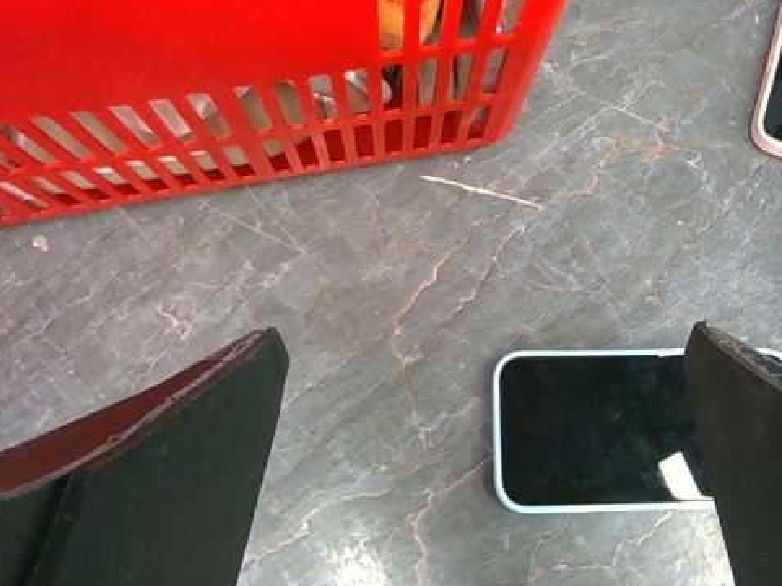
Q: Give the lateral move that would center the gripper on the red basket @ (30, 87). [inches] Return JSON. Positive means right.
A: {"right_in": -6.4}
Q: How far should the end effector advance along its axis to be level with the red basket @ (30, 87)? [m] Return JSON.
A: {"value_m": 0.123}
